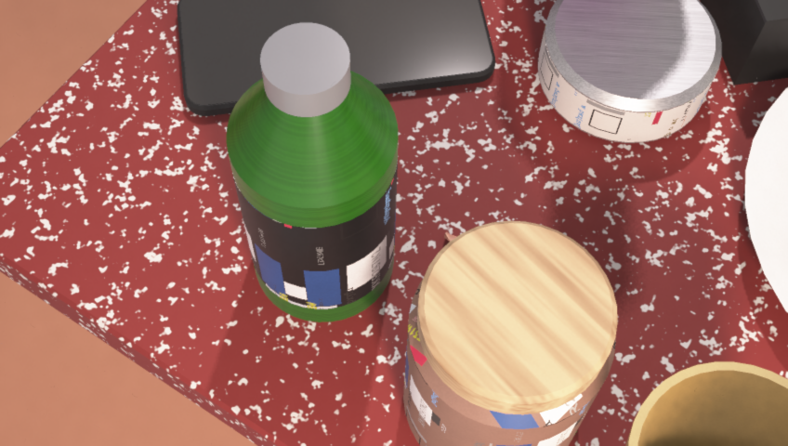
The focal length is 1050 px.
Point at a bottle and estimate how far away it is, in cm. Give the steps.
Pixel: (316, 177)
Edges: (236, 190), (397, 154)
Span in pixels = sqrt((397 - 236)^2 + (190 - 154)^2) = 165 px
Real span ≈ 6.2 cm
Depth = focal length * real span / span in pixels = 1050 * 6.2 / 165 = 39.5 cm
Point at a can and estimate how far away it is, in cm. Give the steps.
Pixel: (628, 65)
Edges: (538, 71), (716, 71)
Span in pixels = 716 - 538 = 178 px
Real span ≈ 8.4 cm
Depth = focal length * real span / span in pixels = 1050 * 8.4 / 178 = 49.6 cm
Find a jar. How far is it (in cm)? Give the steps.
Pixel: (507, 339)
Edges: (408, 333), (615, 333)
Span in pixels = 615 - 408 = 207 px
Real span ≈ 7.3 cm
Depth = focal length * real span / span in pixels = 1050 * 7.3 / 207 = 37.0 cm
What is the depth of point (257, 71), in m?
0.52
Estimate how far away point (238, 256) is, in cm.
48.5
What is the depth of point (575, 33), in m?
0.51
